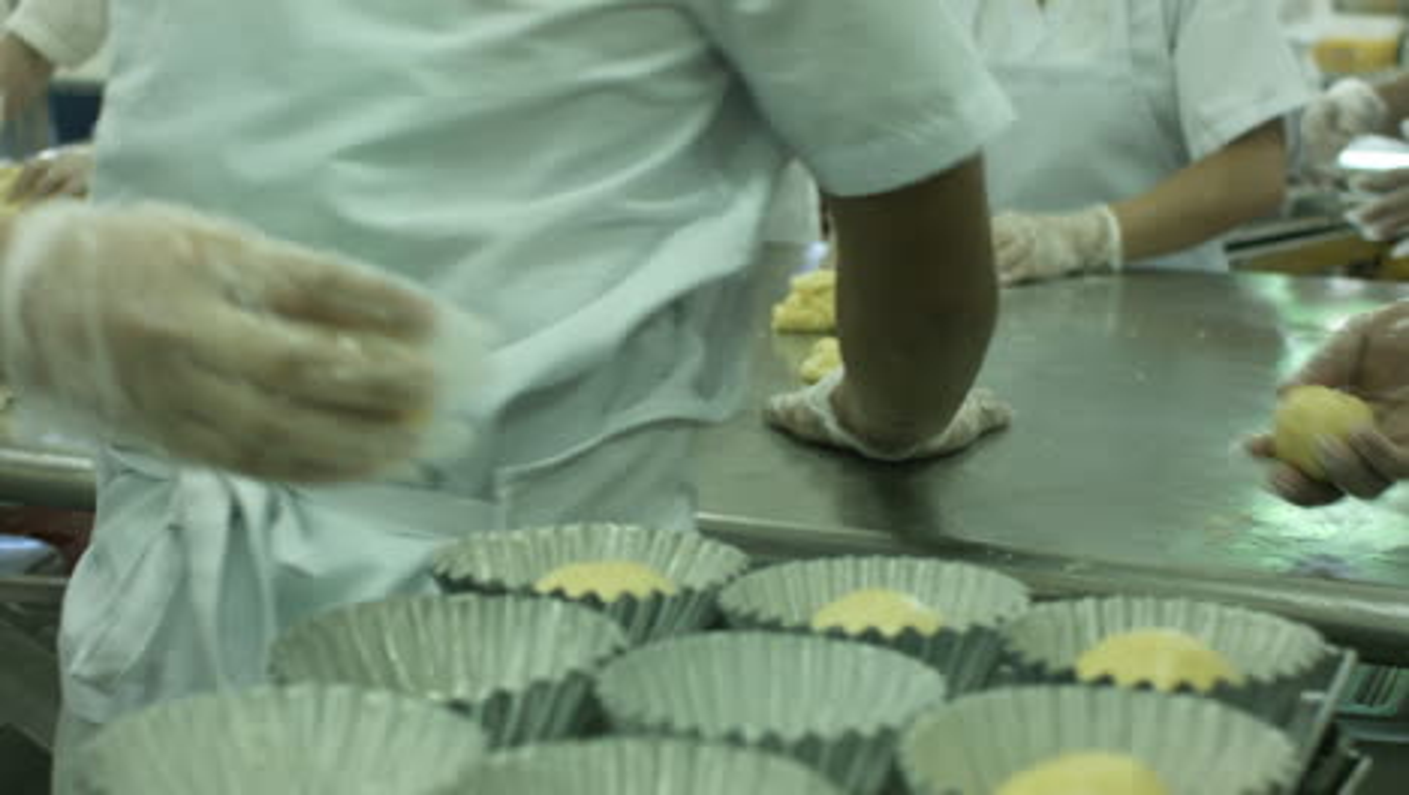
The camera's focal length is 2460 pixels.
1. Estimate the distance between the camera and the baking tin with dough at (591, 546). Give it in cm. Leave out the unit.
119.3
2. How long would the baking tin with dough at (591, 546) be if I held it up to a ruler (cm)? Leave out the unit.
14.5
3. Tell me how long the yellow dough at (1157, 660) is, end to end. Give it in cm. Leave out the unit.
7.0
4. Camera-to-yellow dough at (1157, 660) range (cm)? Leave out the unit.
107.4
